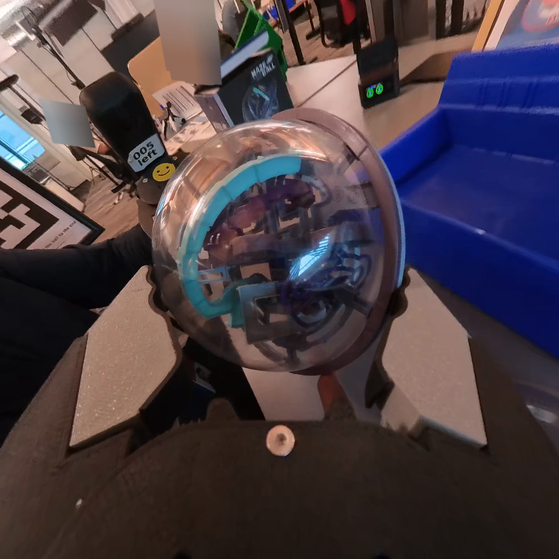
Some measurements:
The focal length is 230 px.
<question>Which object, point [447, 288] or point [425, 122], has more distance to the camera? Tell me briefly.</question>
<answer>Point [425, 122] sits farther back.</answer>
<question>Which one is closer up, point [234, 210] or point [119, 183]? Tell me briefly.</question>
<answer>Point [234, 210] is in front.</answer>
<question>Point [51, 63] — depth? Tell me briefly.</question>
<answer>194.8 inches, roughly.</answer>
